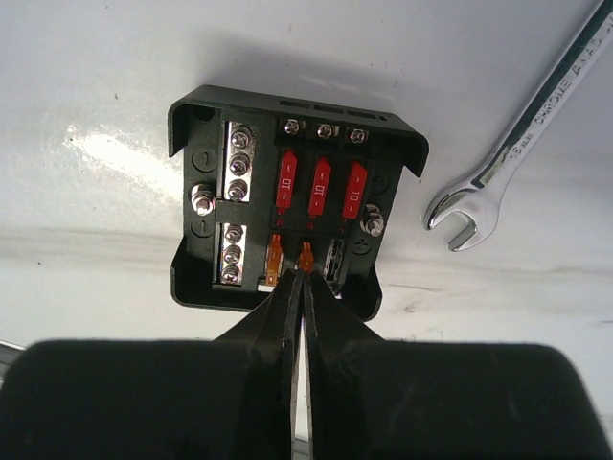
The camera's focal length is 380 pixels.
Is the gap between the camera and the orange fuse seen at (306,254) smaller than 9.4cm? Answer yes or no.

no

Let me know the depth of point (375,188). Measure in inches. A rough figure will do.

6in

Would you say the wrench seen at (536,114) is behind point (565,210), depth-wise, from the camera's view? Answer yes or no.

no

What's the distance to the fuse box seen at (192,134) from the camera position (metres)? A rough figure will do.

0.14m

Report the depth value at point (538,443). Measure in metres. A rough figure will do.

0.03m

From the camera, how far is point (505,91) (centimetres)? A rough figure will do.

15cm

